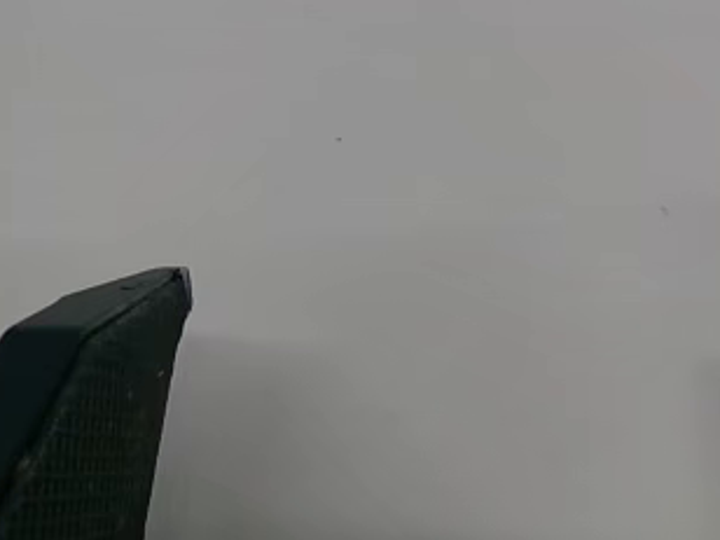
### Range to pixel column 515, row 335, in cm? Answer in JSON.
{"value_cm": 12.2}

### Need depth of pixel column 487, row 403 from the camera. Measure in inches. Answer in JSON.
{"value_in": 4.6}

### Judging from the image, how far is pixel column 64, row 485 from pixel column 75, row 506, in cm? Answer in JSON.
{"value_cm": 0.3}

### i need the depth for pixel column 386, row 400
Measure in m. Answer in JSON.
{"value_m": 0.114}

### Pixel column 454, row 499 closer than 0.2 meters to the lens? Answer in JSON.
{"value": true}

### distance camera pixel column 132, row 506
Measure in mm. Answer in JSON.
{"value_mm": 84}

